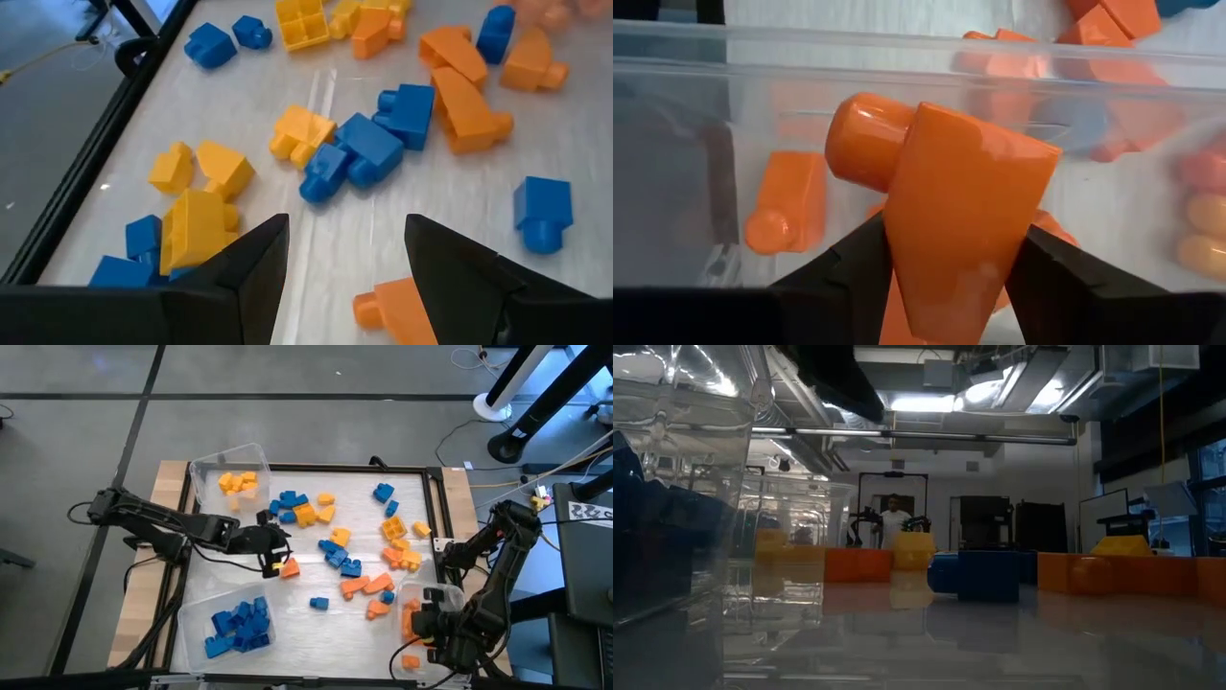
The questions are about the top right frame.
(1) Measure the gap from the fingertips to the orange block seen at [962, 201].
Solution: 2.8 centimeters.
